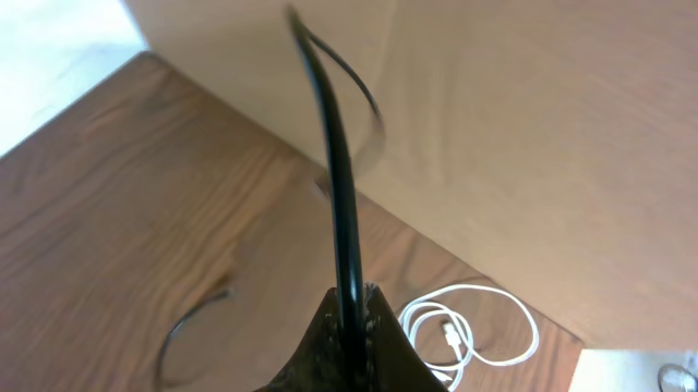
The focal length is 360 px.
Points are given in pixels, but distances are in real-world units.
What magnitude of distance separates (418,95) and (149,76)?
0.469m

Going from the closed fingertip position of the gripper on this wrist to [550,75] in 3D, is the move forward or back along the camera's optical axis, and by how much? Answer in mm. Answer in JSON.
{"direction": "forward", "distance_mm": 127}

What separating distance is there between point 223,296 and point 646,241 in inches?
17.35

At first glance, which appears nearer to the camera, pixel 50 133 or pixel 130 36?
pixel 50 133

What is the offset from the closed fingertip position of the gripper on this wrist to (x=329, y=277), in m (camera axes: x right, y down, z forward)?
(-0.021, 0.075, 0.376)

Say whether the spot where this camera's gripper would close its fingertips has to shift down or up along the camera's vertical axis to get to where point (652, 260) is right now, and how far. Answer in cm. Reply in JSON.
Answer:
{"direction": "down", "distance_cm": 2.1}

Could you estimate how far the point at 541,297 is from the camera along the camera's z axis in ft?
1.475

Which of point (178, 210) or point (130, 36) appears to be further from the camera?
point (130, 36)

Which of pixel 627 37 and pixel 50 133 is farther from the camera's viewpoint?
pixel 50 133

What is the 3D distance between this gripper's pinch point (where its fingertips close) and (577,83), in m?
0.213

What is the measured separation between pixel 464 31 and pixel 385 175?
231 mm

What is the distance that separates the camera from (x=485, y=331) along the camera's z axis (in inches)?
18.25

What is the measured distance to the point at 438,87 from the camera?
28.2 centimetres

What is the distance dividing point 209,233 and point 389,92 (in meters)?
0.309

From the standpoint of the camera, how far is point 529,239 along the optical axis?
0.372 meters

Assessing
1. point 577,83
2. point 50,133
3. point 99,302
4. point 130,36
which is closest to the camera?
point 577,83

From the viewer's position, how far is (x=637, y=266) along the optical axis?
12.24 inches

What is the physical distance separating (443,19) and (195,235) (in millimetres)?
398

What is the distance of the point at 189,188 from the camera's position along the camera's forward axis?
0.498 meters

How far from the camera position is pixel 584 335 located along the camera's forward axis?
460mm

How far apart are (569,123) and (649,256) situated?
6.01 inches

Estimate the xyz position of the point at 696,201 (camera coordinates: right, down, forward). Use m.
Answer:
(0.232, 0.005, 0.233)

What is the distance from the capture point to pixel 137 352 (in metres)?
0.413

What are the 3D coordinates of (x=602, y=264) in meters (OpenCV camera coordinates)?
(0.245, 0.067, 0.335)

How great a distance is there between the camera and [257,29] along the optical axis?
35.9 centimetres

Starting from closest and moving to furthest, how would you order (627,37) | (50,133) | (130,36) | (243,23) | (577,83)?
(627,37), (577,83), (243,23), (50,133), (130,36)

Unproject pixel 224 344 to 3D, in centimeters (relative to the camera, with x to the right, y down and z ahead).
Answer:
(-14.7, 18.2, 42.6)
